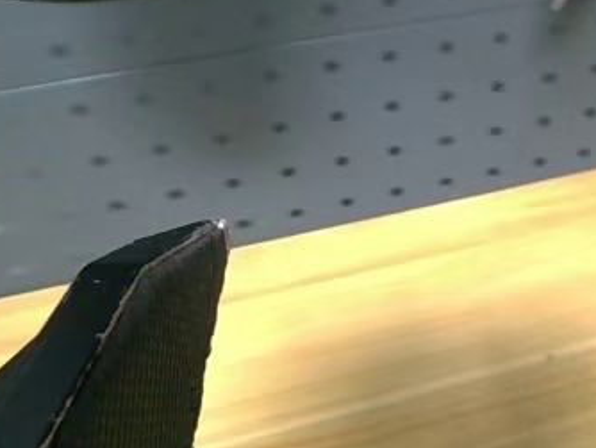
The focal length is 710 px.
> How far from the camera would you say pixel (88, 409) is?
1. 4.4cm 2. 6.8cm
2
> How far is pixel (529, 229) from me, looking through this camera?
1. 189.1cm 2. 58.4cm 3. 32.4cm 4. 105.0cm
3
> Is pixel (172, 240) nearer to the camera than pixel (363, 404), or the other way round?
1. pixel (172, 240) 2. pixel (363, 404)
1
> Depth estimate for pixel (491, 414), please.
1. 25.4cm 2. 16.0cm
1
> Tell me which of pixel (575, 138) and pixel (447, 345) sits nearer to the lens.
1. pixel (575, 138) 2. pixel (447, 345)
2
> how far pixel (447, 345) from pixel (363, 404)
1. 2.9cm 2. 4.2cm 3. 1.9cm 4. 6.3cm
2
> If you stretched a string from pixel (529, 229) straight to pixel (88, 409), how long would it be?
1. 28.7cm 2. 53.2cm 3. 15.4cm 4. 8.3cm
1
